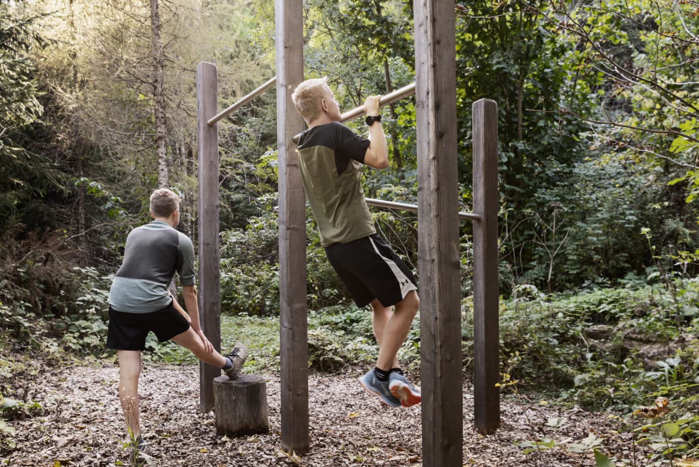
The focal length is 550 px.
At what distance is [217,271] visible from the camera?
4094 millimetres

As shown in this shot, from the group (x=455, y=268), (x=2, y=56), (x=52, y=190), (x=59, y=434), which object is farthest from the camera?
(x=52, y=190)

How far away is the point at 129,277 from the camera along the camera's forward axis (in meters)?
3.13

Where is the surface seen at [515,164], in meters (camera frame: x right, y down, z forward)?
(2.86, -1.18, 9.48)

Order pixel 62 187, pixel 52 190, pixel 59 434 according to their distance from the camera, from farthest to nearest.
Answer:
pixel 52 190, pixel 62 187, pixel 59 434

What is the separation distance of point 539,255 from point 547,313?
10.2 ft

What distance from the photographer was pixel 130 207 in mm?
13398

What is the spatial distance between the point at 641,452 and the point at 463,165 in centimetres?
615

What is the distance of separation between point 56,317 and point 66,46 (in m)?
5.71

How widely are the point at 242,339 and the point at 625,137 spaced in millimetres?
5527

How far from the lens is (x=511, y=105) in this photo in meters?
9.65

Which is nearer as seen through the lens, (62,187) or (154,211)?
(154,211)

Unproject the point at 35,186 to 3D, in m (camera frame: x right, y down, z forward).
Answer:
(-6.28, -0.93, 11.02)

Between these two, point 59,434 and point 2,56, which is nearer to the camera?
point 59,434

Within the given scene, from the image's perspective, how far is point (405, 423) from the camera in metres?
4.18

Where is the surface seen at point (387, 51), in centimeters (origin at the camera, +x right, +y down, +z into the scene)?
(72, -340, 1032)

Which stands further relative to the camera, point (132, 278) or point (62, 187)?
point (62, 187)

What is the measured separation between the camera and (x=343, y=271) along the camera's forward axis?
2.75 meters

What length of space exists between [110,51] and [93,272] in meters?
4.12

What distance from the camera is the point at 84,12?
9.85 meters

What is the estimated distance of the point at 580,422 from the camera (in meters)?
4.25

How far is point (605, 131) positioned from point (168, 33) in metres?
8.00

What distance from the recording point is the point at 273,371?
6.15 metres
